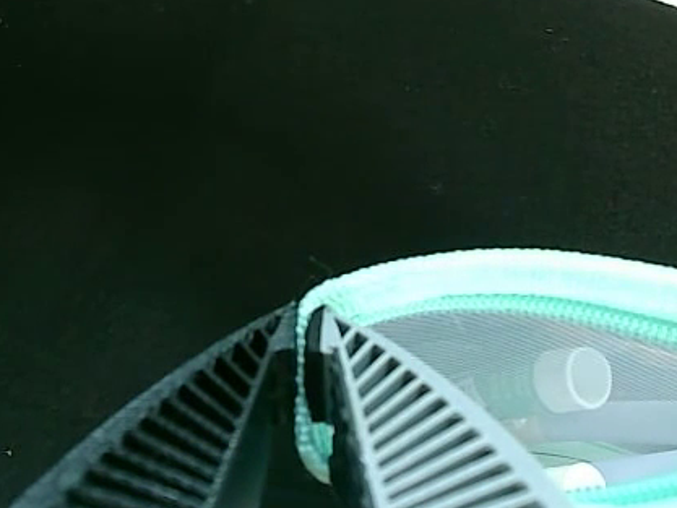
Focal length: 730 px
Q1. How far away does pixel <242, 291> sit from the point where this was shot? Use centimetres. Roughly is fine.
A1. 28

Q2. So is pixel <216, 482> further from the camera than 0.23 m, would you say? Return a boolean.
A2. False

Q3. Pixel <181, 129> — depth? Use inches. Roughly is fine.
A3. 11

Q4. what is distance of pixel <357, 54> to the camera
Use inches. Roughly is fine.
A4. 12

